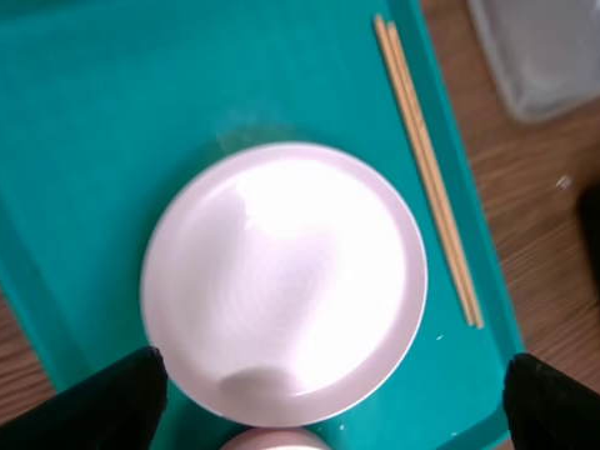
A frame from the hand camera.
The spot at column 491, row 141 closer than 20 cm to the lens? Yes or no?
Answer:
No
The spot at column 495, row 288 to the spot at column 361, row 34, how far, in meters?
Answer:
0.216 m
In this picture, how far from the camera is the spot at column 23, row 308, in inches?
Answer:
9.8 in
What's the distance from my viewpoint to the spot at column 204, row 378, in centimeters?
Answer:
27.0 cm
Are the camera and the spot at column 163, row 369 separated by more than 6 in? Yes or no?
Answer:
No
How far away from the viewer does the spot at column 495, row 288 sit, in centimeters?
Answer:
30.8 cm
